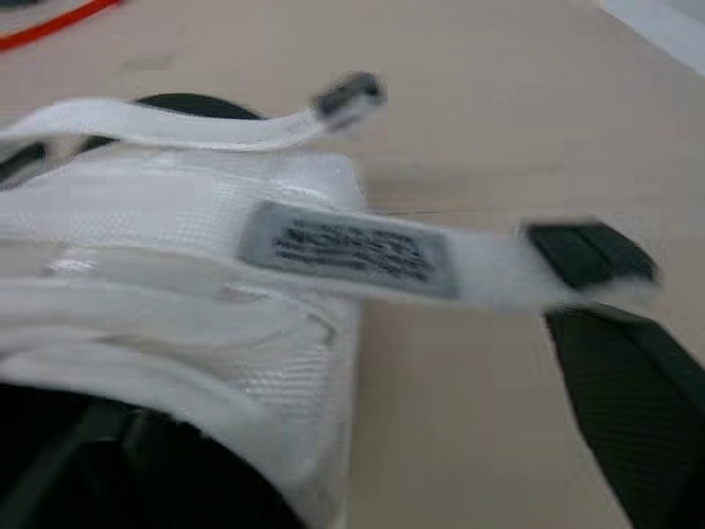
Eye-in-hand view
Estimate how far from the lens the point at (617, 325) is. (in metres) Answer in JSON.
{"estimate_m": 0.07}

distance camera the point at (295, 368)
(in metres) Answer in JSON.
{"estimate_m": 0.07}

Give me the depth of the point at (605, 36). (in metres) Answer in JSON.
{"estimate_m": 0.26}

what is distance of the point at (589, 239) to the camera
(in metres) Answer in JSON.
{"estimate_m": 0.08}

The point at (605, 36) is how far from the point at (633, 319)? (in metres) Answer in JSON.
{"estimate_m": 0.26}

Give an estimate of the distance between the point at (589, 239) and the point at (295, 368). (in metres) Answer in JSON.
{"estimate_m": 0.06}

